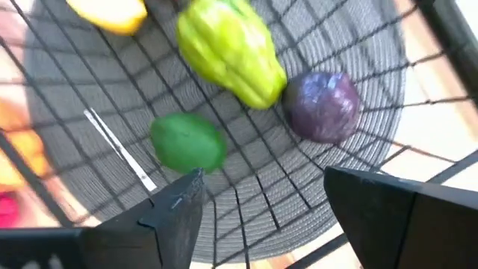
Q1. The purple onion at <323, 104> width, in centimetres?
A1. about 6.3cm

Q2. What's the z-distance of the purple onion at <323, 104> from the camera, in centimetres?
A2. about 19.5cm

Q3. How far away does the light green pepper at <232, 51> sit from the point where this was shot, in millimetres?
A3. about 185mm

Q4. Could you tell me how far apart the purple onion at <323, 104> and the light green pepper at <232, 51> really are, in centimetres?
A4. about 8.3cm

